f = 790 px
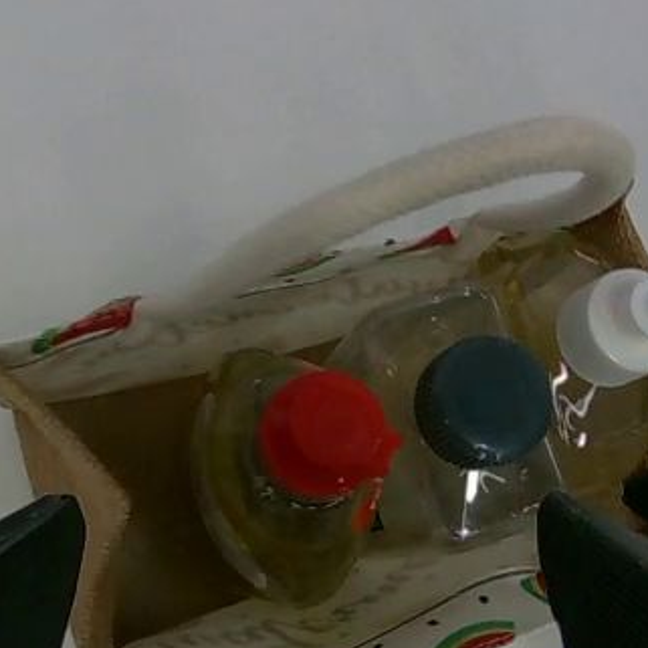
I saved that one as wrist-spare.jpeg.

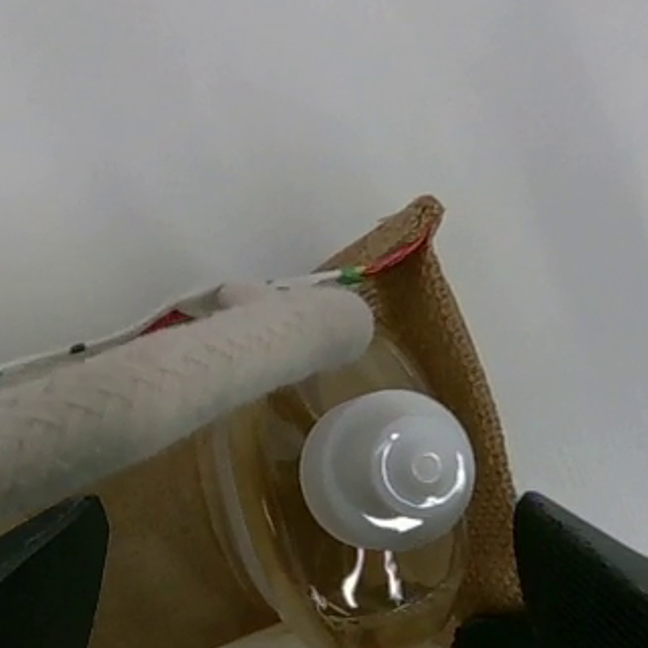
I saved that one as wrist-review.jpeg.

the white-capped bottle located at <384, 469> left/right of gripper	Right
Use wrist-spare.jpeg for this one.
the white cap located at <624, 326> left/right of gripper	Right
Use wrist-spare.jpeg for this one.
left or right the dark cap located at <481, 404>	Right
